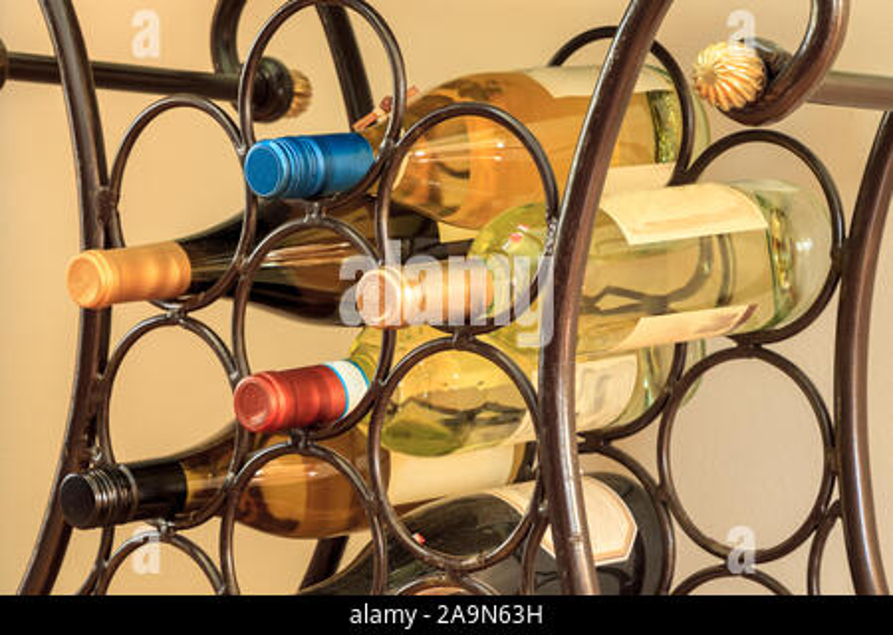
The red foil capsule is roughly 2.6 centimetres across.
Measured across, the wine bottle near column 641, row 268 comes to 7.5 centimetres.
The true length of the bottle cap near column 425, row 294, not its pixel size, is 5.9 centimetres.
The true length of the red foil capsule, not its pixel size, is 6.2 centimetres.
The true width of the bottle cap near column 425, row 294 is 2.5 centimetres.
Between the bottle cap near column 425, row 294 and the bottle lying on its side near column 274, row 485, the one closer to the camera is the bottle cap.
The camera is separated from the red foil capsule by 86.3 centimetres.
